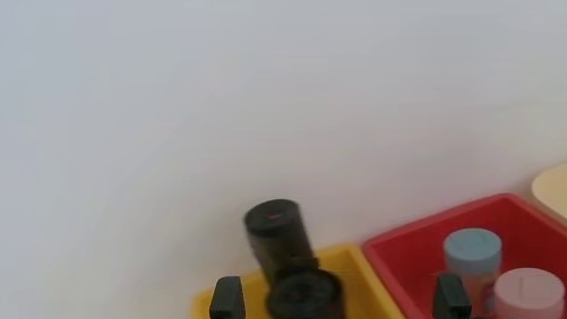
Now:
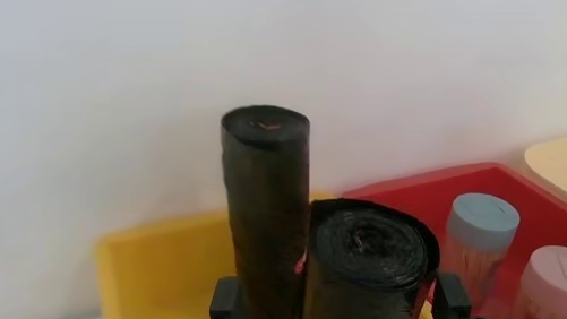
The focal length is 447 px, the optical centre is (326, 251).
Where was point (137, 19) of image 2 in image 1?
[190, 165]
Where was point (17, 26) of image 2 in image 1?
[128, 188]
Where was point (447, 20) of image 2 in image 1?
[421, 97]
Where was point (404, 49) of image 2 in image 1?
[388, 128]
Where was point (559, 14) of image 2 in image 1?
[535, 59]
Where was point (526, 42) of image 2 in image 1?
[508, 90]
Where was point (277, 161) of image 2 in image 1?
[277, 241]
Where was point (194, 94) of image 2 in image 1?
[234, 198]
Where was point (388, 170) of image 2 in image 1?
[403, 217]
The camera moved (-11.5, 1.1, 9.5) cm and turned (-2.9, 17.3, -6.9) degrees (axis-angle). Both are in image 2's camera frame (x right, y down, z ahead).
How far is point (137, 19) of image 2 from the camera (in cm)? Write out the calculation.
Match in image 1: (190, 165)
Lens distortion: small
Without the rotation = (190, 165) rotated by (2.9, -17.3, 6.9) degrees = (35, 98)
Parallax in x = 35 − 137 = -102 px
Pixels from centre = 35 − 326 = -291 px
Depth = (focal length × move right − pixels from centre × move ahead) / parallax = (447 × (-11.5) − (-291) × 9.5) / (-102) = (-5140.5 − (-2764.5)) / (-102) = -2376 / (-102) = 23.3 cm
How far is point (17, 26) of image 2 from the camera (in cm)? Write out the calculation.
Match in image 1: (128, 188)
Lens distortion: small
Without the rotation = (128, 188) rotated by (2.9, -17.3, 6.9) degrees = (-55, 111)
Parallax in y = 111 − 26 = 85 px
Pixels from centre = 111 − 251 = -140 px
Depth = (focal length × move down − pixels from centre × move ahead) / parallax = (447 × 1.1 − (-140) × 9.5) / 85 = (491.7 − (-1330)) / 85 = 1821.7 / 85 = 21.4 cm
